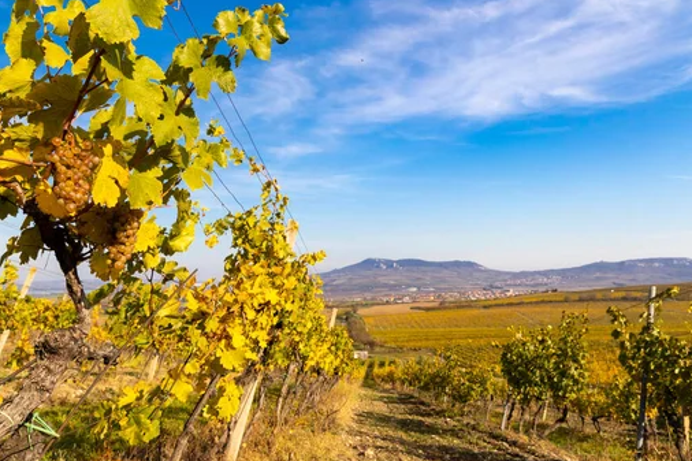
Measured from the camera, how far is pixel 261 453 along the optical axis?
8536mm

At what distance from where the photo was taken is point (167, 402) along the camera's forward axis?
10.8 feet

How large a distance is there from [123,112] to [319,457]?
9859 millimetres

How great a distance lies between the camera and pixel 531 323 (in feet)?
258

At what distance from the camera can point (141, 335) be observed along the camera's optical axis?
283 cm

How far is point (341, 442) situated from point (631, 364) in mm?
7454

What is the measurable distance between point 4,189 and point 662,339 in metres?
10.4

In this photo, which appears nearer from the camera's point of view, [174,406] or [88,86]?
[88,86]

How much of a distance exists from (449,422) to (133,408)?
17714mm

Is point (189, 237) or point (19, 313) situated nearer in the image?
point (189, 237)

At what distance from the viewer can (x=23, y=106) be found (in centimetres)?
112

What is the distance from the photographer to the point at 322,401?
55.4ft

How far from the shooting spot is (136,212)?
1.40 m

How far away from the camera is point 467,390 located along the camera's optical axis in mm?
20194

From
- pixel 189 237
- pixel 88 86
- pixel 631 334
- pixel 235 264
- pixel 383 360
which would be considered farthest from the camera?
pixel 383 360

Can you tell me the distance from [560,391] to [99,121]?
16.5m

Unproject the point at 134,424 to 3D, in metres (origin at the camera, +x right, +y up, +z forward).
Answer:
(-1.62, -1.48, 3.09)

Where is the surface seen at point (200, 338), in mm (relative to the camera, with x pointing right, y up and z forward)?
(-1232, -914, 3445)

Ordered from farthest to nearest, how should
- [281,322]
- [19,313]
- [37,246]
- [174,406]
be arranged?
[19,313]
[174,406]
[281,322]
[37,246]

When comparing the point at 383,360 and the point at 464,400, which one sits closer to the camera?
the point at 464,400

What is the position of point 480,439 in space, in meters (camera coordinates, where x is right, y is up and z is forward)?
(4.55, -7.10, 14.01)

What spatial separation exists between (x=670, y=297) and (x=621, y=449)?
10604 millimetres

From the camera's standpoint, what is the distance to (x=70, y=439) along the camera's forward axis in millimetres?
7361
